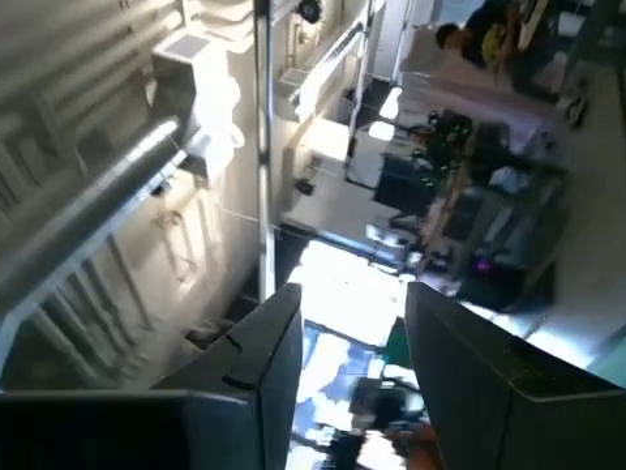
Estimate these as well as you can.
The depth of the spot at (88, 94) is 233.5 cm.
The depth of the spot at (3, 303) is 193.9 cm.
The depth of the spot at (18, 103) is 205.1 cm.
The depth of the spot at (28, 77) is 204.9 cm.
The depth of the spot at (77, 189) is 230.6 cm.
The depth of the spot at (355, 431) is 321.3 cm.
